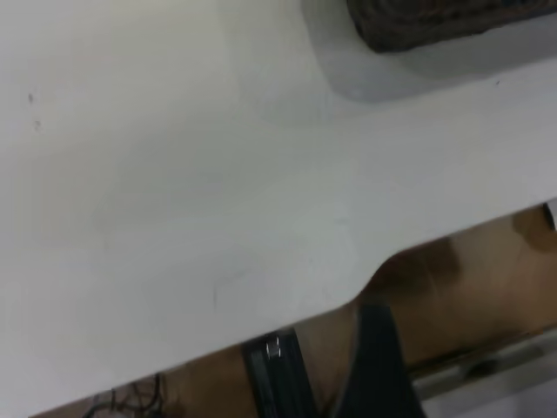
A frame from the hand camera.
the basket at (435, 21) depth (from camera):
34 centimetres
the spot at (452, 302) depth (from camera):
119 centimetres
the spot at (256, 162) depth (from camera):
42 centimetres
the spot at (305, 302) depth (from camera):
39 centimetres
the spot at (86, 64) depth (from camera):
43 centimetres
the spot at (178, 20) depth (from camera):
44 centimetres
